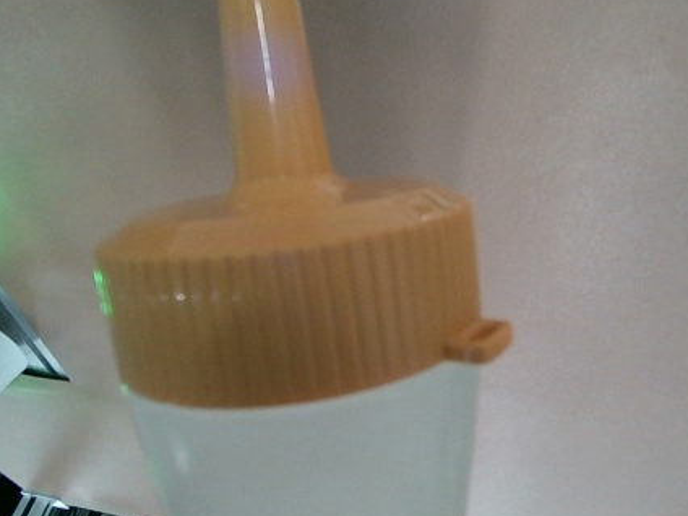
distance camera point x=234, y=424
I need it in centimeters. 10.8
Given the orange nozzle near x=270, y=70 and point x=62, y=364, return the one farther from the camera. point x=62, y=364
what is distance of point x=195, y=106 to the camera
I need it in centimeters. 31.6
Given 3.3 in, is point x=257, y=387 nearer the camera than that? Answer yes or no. no
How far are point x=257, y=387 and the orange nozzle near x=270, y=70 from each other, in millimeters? 150
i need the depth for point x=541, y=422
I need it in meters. 0.474
